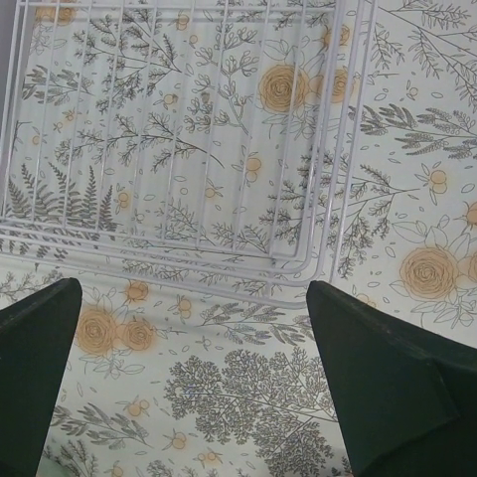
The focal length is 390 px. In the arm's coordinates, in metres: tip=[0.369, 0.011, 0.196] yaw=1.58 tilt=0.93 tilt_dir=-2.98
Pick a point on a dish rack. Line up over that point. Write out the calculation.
Dish rack: pixel (161, 143)
Going straight down, the gripper lands at: (240, 272)
Gap right in the image ≈ -0.068 m
Gap up in the image ≈ 0.112 m
Image right, in the arm's axes = (cos(yaw), sin(yaw)) = (cos(1.58), sin(1.58)) = (-0.009, 1.000)
Image up, in the arm's axes = (-sin(yaw), cos(yaw)) = (-1.000, -0.009)
Move = gap right × image right + gap up × image up = -0.068 × (-0.009, 1.000) + 0.112 × (-1.000, -0.009) = (-0.111, -0.069) m
Target = tip + move = (0.369, 0.011) + (-0.111, -0.069) = (0.258, -0.058) m
Distance to move = √((-0.111)² + (-0.069)²) = 0.131 m
Lined up to begin with (within 0.02 m)? 0.131 ≥ 0.02, so no
